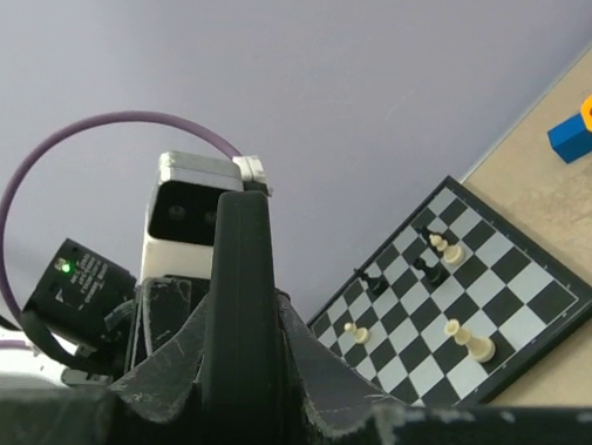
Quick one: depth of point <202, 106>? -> 0.704 m.
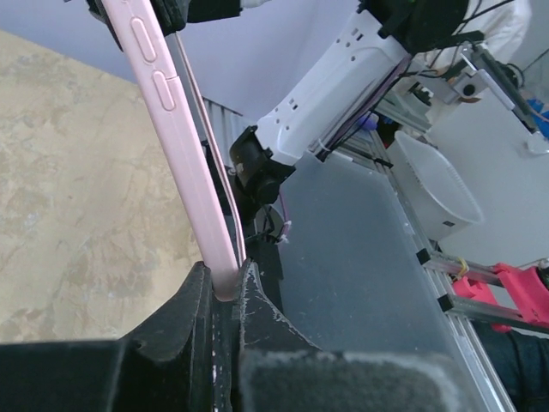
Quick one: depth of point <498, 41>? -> 1.476 m.
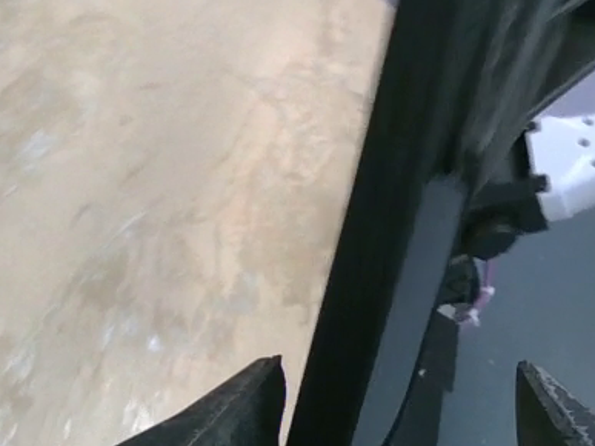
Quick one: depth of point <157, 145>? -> 0.460 m.
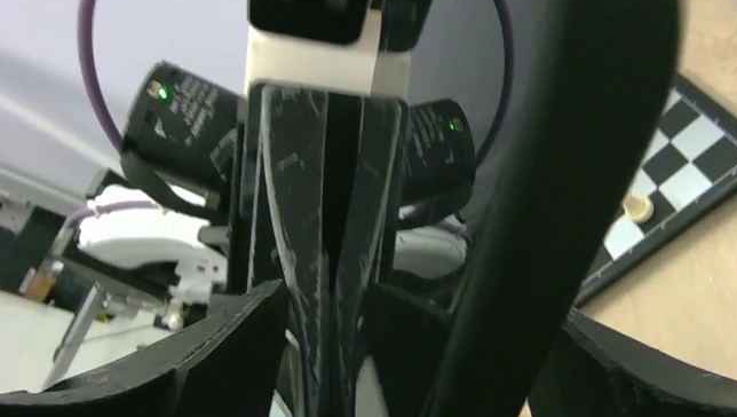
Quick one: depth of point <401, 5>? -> 0.181 m.
